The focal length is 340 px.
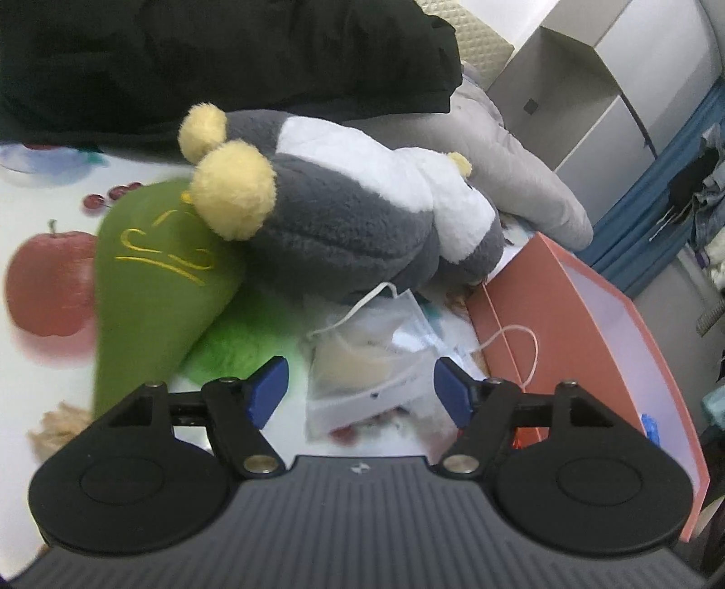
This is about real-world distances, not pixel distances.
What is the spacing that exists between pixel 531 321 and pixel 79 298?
0.36 m

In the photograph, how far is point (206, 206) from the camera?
0.492 ft

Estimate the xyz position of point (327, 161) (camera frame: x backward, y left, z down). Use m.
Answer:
(-0.197, 0.021, -0.075)

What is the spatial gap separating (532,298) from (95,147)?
1.453 feet

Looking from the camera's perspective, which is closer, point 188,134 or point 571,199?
point 188,134

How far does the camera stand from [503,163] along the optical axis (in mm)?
528

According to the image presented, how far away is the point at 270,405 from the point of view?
113 mm

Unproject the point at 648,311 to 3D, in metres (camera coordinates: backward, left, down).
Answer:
(-1.695, -1.956, 0.184)

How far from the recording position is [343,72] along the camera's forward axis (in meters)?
0.31

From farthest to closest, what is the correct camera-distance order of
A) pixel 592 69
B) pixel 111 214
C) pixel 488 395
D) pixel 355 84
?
1. pixel 592 69
2. pixel 355 84
3. pixel 111 214
4. pixel 488 395

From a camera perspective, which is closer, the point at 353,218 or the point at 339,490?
the point at 339,490

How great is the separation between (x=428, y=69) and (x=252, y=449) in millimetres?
409

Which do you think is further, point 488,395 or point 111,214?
point 111,214

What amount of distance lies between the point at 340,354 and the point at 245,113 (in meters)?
0.19

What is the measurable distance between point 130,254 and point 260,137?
122mm

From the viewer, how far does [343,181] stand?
188mm

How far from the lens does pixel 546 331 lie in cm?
27.4

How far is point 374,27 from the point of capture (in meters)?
0.29

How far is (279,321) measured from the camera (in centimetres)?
23.1

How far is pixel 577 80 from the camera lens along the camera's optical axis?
4.805 feet

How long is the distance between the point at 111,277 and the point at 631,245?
2532 millimetres

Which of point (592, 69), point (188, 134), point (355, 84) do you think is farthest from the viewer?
point (592, 69)

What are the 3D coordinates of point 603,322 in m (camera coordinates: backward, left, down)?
(-0.452, -0.396, 0.061)
